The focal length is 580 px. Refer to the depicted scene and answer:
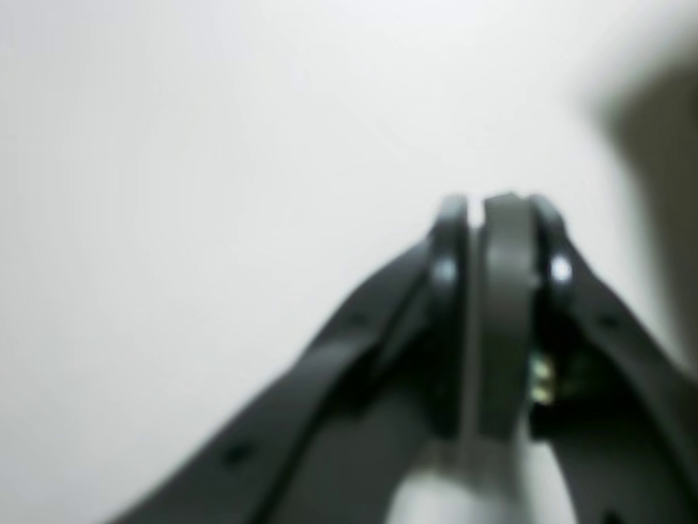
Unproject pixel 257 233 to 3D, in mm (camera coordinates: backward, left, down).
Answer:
(-127, 18, -6)

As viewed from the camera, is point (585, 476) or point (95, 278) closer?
point (585, 476)

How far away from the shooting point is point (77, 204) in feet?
0.424

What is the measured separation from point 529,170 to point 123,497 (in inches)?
4.35

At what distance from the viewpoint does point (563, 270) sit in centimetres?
8.8

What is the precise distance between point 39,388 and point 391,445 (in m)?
0.080

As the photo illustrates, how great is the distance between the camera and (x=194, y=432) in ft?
0.437

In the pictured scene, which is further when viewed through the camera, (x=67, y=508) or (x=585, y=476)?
(x=67, y=508)

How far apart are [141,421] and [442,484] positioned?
6.5cm

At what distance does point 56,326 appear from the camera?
0.133m

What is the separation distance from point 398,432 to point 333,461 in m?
0.022

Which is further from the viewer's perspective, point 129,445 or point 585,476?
point 129,445

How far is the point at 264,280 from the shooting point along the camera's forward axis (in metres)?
0.128

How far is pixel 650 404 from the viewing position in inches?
2.45

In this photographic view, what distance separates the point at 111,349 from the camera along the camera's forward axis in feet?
0.435

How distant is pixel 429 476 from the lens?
130mm

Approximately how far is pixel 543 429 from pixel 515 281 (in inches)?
1.09

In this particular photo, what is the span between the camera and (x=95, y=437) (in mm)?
135

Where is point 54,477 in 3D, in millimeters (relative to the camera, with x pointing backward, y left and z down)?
(-137, 59, 45)

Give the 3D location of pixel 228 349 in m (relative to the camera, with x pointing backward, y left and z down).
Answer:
(-0.130, 0.024, 0.018)

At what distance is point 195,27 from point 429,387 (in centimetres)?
8.3
